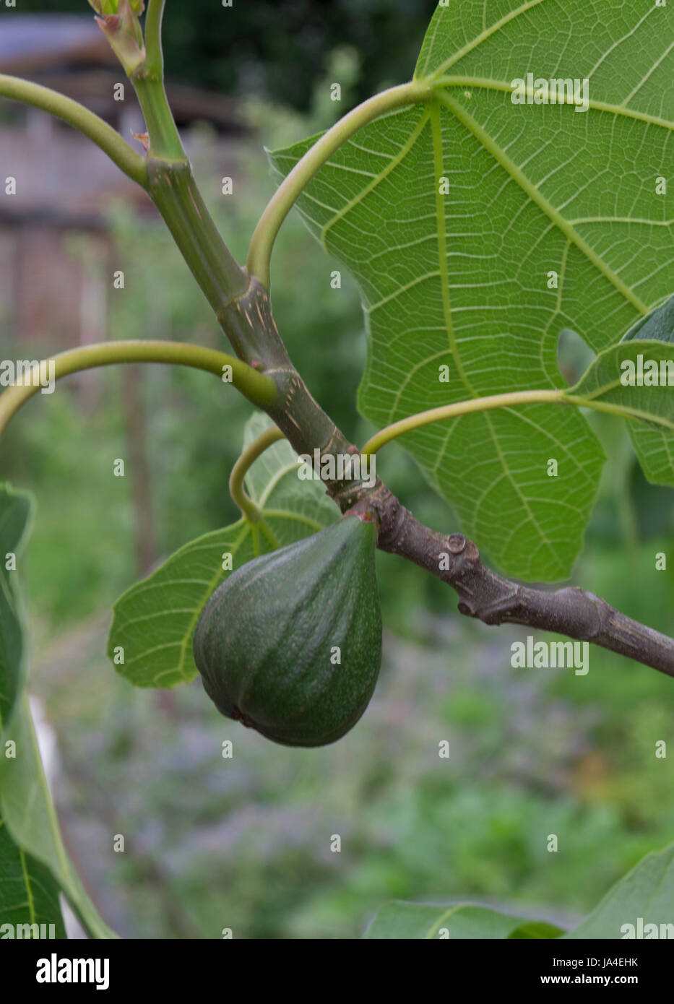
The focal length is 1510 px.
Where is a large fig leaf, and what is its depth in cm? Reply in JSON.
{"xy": [208, 566], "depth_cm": 42.4}
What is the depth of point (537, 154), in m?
0.365
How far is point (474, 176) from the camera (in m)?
0.368
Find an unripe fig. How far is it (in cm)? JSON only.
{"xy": [296, 636], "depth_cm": 32.4}
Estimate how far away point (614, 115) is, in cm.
36.0
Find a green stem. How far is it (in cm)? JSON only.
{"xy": [313, 167], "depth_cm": 33.5}
